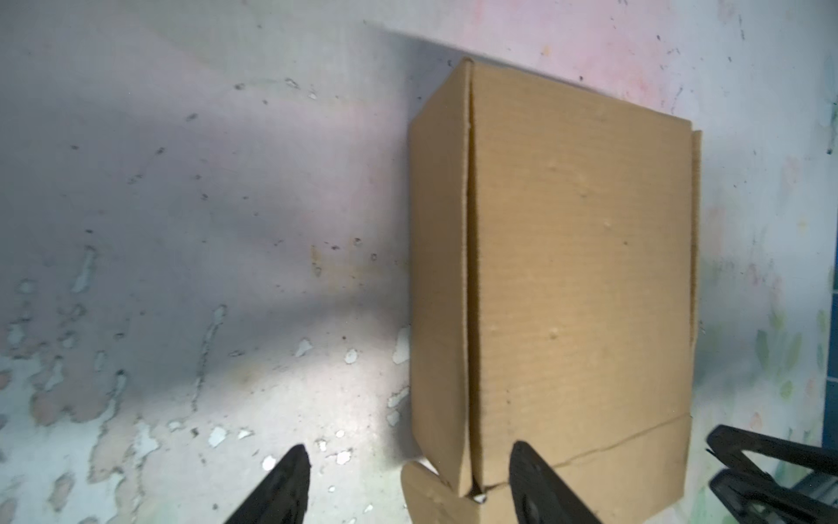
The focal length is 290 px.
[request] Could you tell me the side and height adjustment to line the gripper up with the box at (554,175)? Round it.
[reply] right by 2 inches and up by 3 inches
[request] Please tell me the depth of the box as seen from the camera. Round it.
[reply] 5 inches
